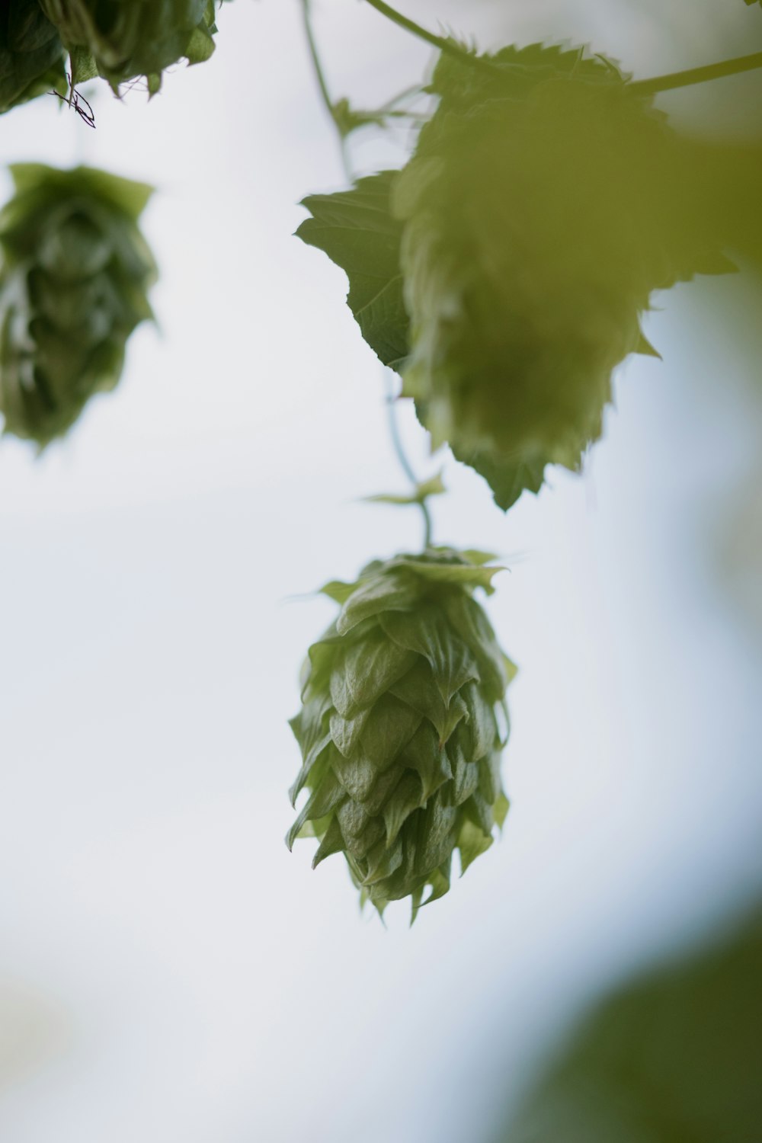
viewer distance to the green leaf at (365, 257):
19.7 cm
